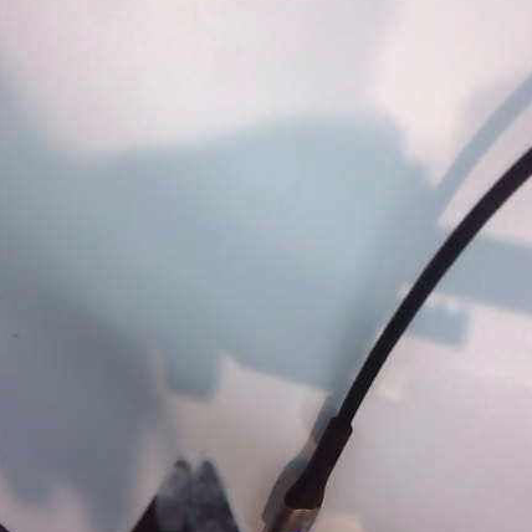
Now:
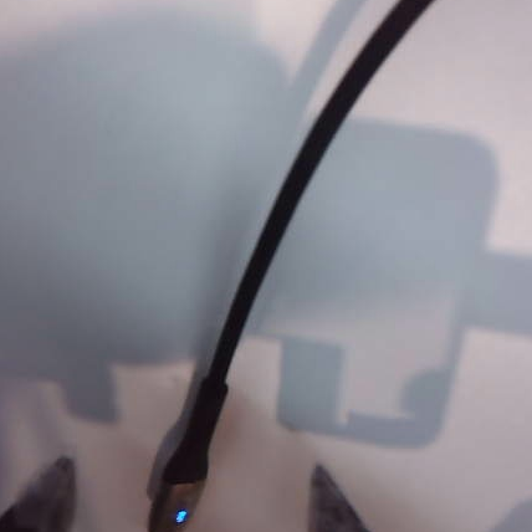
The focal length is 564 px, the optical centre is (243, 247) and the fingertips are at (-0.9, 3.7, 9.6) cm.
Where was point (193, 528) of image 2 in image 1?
out of view
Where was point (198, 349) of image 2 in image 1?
[328, 389]
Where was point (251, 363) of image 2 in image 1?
[373, 413]
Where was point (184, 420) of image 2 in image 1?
[307, 448]
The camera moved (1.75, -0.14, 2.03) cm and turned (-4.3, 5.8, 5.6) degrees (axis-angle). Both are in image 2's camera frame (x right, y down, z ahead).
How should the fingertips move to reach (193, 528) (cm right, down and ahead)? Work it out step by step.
Match in image 1: out of view, so can't triangulate
Depth ≈ 13.7 cm
Right of the camera = (x − centre x) × depth / focal length = (193 − 243) × 13.7 / 564 = -1.2 cm
Down from the camera = (y − centre y) × depth / focal length = (528 − 247) × 13.7 / 564 = 6.8 cm
From the fingertips = (right, down, depth) − fingertips = (-1.2, 6.8, 13.7) − (-0.9, 3.7, 9.6) = (-0.3, 3.1, 4.1) cm
Between the fingers? no
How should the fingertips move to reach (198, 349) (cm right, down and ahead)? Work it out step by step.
Match in image 1: (328, 389)
Lens distortion: small
With the camera's turn undone = (328, 389) rotated by (4.3, -5.8, -5.6) degrees = (281, 338)
Disparity in x = 281 − 198 = 83 px
Pixels from centre = 281 − 243 = 38 px
Depth = (focal length × move right − pixels from centre × move ahead) / disparity = (564 × 1.75 − 38 × 2.03) / 83 = (987 − 77.14) / 83 = 909.86 / 83 = 11.0 cm
Right of the camera = (x − centre x) × depth / focal length = (198 − 243) × 11.0 / 564 = -0.9 cm
Down from the camera = (y − centre y) × depth / focal length = (349 − 247) × 11.0 / 564 = 2.0 cm
From the fingertips = (right, down, depth) − fingertips = (-0.9, 2.0, 11.0) − (-0.9, 3.7, 9.6) = (0.0, -1.7, 1.4) cm
Between the fingers? no
